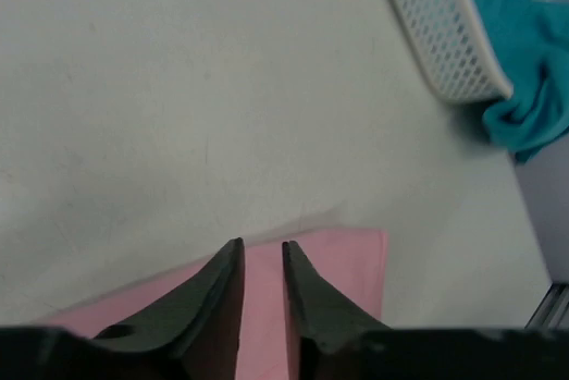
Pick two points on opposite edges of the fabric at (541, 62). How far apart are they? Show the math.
Physical span ≈ 20.9 cm
Edges: (528, 159), (550, 2)
Span in the image = √((550 − 528)² + (159 − 2)²) = 159 px
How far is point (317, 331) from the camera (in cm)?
7.3
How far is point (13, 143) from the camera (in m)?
0.250
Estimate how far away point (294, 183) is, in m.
0.372
